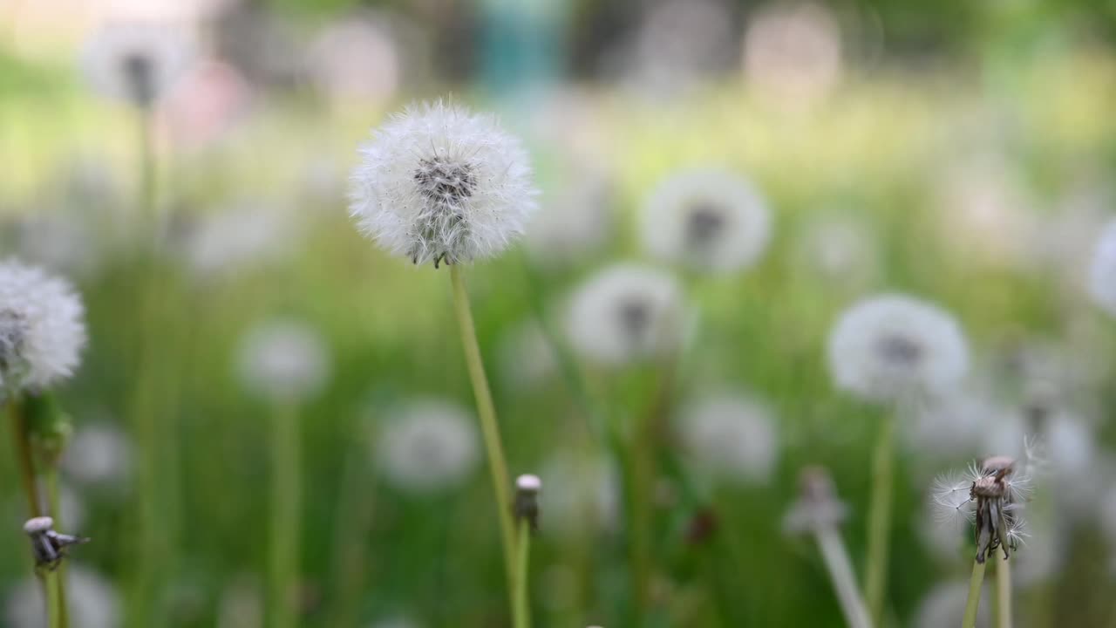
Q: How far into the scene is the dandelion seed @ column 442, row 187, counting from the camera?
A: 39.0 centimetres
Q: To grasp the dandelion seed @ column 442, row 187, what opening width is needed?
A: 4.4 centimetres
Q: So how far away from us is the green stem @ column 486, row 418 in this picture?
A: 36.9 centimetres
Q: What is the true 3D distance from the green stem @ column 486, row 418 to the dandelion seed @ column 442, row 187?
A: 6.0 centimetres
